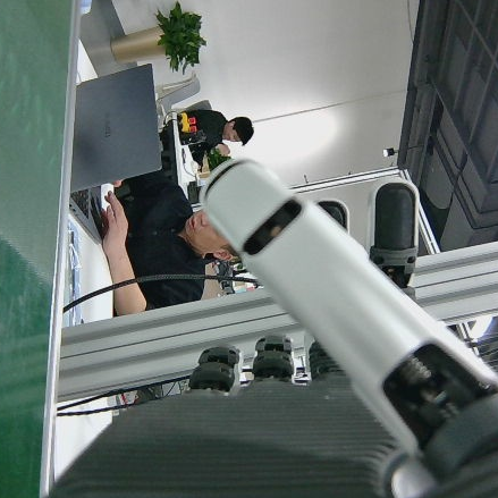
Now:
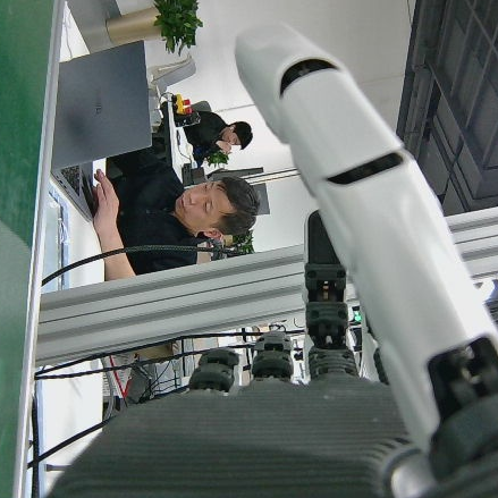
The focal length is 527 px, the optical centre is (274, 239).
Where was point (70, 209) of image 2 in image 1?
[81, 233]
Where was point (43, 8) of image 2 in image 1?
[60, 45]
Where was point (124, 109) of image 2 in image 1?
[133, 133]
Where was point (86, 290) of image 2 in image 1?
[101, 326]
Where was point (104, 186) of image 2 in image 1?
[114, 208]
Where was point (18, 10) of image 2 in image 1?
[37, 50]
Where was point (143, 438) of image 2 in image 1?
on the gripper
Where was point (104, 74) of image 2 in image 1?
[113, 98]
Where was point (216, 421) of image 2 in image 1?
on the gripper
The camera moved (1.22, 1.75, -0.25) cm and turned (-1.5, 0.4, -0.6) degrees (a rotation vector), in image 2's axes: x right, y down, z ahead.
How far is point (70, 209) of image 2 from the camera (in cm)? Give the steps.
In image 1: (81, 233)
Lens distortion: small
With the camera's turn undone = (81, 233) rotated by (1.5, -0.4, 0.6) degrees = (77, 217)
Shift in y = 217 - 209 = 8 px, too small to triangulate
Depth ≈ 109.7 cm
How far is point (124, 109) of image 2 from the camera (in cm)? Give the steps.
In image 1: (133, 133)
Lens distortion: small
With the camera's turn undone = (133, 133) rotated by (1.5, -0.4, 0.6) degrees = (129, 117)
Shift in y = 117 - 109 = 8 px, too small to triangulate
Depth ≈ 114.6 cm
